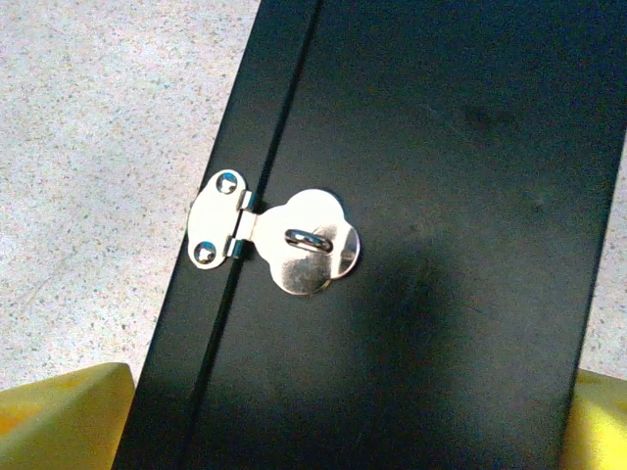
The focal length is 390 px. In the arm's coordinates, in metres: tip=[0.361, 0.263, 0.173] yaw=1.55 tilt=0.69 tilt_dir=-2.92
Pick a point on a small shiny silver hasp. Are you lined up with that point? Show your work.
Small shiny silver hasp: at (274, 240)
Spot straight below the gripper: (320, 381)
Gap right in the picture ≈ -0.006 m
Gap up in the picture ≈ 0.032 m
Picture right, in the arm's axes = (cos(yaw), sin(yaw)) = (cos(1.55), sin(1.55)) = (0.021, 1.000)
Picture up, in the arm's axes = (-sin(yaw), cos(yaw)) = (-1.000, 0.021)
Move = gap right × picture right + gap up × picture up = -0.006 × (0.021, 1.000) + 0.032 × (-1.000, 0.021) = (-0.032, -0.005) m
New position = tip + move = (0.361, 0.263) + (-0.032, -0.005) = (0.329, 0.258) m
Length of the move = √((-0.032)² + (-0.005)²) = 0.032 m
Lined up (within 0.02 m)? 0.032 ≥ 0.02, so no
